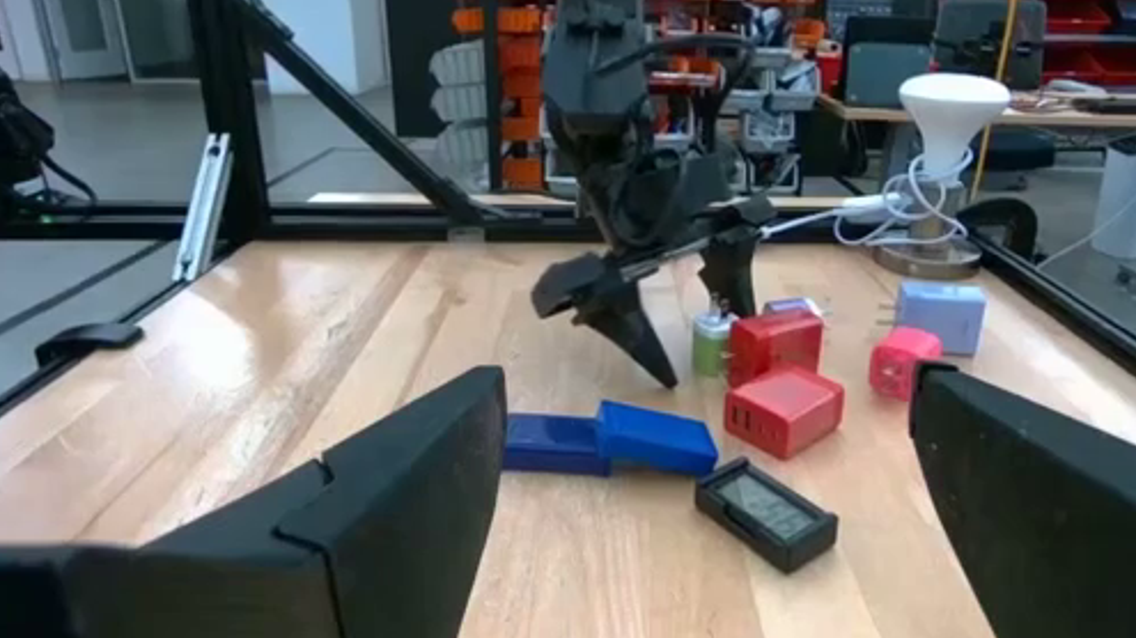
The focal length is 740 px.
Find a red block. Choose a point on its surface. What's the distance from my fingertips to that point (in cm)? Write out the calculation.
Where the fingertips would meet: at (705, 397), depth: about 10.9 cm
Red block: at (786, 409), depth: about 40.9 cm
Ahead = object depth - fingertip depth = 40.9 - 10.9 = 30.0 cm
Right of the fingertips: about 7.4 cm
Down from the fingertips: about 5.8 cm
Straight-line distance = sqrt(ahead^2 + right^2 + down^2) = sqrt(30.0^2 + 7.4^2 + 5.8^2) = 31.4 cm
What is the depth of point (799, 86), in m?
2.290
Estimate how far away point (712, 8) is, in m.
2.269
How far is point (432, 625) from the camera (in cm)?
7.9
